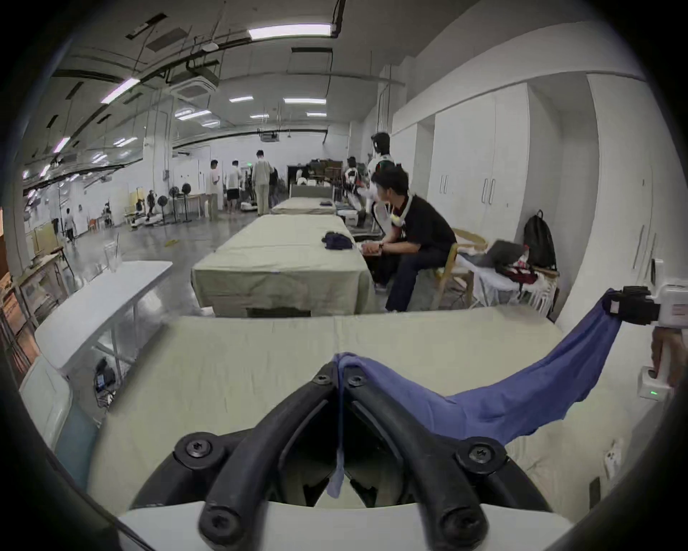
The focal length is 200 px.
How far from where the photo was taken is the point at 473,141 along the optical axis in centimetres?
166.5

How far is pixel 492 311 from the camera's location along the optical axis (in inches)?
33.96

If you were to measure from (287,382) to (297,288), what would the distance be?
2.381 feet

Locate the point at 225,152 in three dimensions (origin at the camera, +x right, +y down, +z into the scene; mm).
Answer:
(-3950, -4125, 5251)

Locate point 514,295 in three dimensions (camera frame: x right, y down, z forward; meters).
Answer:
(1.141, 0.129, 1.058)

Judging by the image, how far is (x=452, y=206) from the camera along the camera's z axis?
225.4 cm

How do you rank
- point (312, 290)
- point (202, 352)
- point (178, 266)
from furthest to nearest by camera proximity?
point (178, 266) > point (312, 290) > point (202, 352)

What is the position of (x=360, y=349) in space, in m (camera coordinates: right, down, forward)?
(0.053, 0.236, 0.633)

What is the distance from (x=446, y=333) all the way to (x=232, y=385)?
0.757 metres

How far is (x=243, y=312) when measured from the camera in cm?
118.6

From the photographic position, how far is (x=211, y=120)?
15.265ft

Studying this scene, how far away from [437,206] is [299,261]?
229.4cm

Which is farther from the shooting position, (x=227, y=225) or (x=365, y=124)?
(x=365, y=124)

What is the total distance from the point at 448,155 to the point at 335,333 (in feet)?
9.006

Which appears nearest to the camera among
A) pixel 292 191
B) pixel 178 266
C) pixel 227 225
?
pixel 178 266

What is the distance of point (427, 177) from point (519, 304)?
310.2cm

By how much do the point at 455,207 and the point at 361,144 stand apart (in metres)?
5.552

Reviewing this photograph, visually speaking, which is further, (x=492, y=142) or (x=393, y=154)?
(x=393, y=154)

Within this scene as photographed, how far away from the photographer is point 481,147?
156.9 cm

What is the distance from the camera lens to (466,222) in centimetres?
201.4

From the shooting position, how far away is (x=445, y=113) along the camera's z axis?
6.727 ft

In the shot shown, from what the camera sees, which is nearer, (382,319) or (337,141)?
(382,319)

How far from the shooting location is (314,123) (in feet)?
18.574
